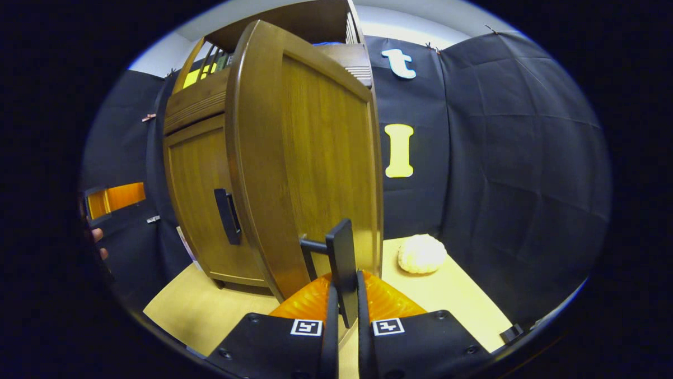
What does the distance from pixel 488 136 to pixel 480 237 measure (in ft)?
2.131

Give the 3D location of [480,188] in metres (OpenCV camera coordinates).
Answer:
(0.803, -0.009, 0.774)

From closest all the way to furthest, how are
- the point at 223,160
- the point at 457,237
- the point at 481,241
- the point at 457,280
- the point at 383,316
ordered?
the point at 383,316, the point at 223,160, the point at 457,280, the point at 481,241, the point at 457,237

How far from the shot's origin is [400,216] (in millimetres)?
1058

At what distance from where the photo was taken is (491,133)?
0.640 metres

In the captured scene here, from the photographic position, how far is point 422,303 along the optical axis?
390 mm

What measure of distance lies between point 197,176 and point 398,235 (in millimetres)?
1123

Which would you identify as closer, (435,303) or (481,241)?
(435,303)

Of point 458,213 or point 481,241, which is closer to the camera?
point 481,241

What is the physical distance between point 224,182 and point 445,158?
46.24 inches

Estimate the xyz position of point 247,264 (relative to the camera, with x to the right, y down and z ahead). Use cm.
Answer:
(-24.0, 22.5, 40.1)

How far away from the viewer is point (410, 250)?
553 millimetres

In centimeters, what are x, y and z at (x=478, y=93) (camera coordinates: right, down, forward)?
(79.3, -62.3, 63.6)

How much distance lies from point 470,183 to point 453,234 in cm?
41.0

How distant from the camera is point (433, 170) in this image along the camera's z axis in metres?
1.010

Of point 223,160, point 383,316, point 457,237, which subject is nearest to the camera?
point 383,316

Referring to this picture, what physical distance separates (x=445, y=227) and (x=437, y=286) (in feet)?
2.518

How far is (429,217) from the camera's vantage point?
1.091 metres

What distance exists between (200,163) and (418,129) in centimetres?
105.4

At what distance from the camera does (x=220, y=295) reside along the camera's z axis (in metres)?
0.443

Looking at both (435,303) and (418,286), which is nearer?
(435,303)

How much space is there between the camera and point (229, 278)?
0.422 metres

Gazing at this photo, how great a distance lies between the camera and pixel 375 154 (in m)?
0.331
